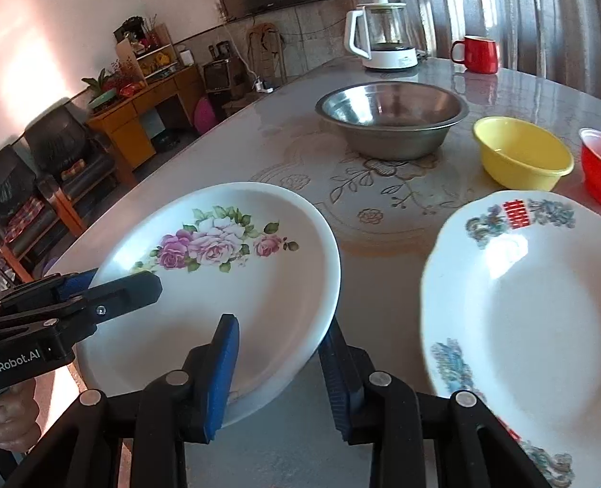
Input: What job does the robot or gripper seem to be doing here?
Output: Picking up or moving dishes
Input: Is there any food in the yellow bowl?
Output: No, it looks empty
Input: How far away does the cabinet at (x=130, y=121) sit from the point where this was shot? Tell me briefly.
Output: Estimated at 2122 millimeters.
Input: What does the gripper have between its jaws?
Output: A white dish with pink flowers
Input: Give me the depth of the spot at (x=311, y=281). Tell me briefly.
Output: The camera is 131 millimeters from the spot at (x=311, y=281).
